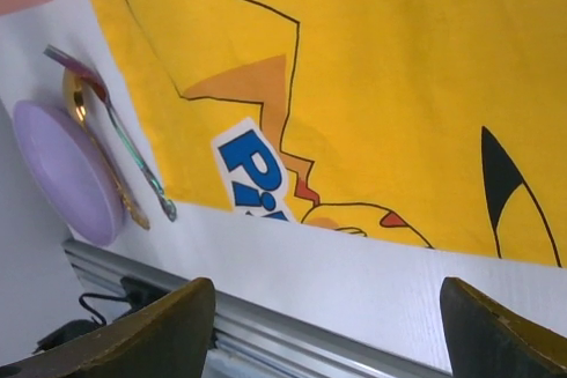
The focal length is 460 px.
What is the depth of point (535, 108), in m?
0.22
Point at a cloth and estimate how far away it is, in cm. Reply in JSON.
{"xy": [491, 98], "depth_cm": 22.7}
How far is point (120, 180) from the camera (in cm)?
52.8
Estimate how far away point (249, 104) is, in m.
0.33
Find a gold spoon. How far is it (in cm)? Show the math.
Pixel: (72, 81)
Edge pixels: (63, 72), (134, 221)
Size in pixels = √((134 − 63)² + (221 − 72)²) = 165 px
Actual size ≈ 18.0 cm
Depth = focal length × actual size / size in pixels = 460 × 18.0 / 165 = 50.2 cm
